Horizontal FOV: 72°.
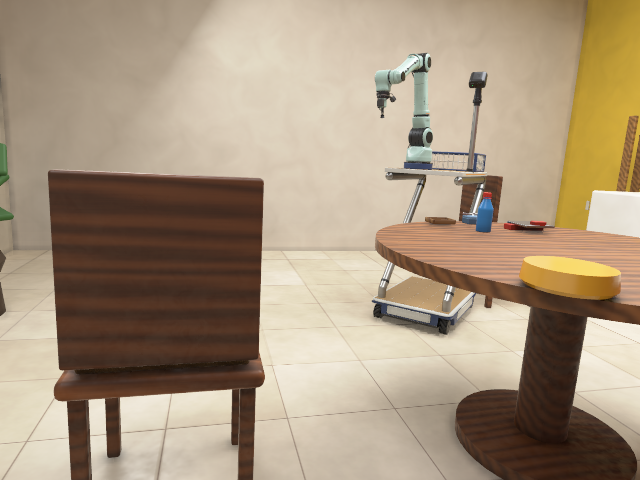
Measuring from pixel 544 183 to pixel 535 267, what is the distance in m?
5.063

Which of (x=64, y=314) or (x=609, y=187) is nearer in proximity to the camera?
(x=64, y=314)

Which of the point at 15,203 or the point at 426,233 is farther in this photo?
the point at 15,203

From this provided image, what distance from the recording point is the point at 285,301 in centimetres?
312.2

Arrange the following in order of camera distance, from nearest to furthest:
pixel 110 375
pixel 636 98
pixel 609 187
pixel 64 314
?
pixel 64 314 → pixel 110 375 → pixel 636 98 → pixel 609 187

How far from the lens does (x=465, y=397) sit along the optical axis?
185.7cm

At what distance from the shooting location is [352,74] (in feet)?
15.150

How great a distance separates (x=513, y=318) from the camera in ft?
9.923

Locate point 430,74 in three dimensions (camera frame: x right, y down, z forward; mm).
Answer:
(1202, -1800, 4816)

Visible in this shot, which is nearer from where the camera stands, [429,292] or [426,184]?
[429,292]

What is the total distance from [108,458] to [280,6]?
13.678ft

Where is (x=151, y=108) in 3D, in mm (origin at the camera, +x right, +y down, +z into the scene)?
(-1610, -1257, 4230)

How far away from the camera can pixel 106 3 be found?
156.78 inches

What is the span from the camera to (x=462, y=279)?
1102mm

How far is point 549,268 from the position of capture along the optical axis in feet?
3.086

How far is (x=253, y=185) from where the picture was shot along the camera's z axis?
3.268 feet

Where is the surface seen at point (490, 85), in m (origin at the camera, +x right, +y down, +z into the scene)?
(1.928, -1.747, 5.005)

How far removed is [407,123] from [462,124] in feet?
2.206

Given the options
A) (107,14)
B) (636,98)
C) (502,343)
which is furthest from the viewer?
(636,98)

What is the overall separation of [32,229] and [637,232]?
17.590 feet

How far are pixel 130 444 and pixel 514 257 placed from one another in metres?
1.413

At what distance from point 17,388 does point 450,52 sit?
189.42 inches

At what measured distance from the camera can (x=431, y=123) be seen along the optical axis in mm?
4925
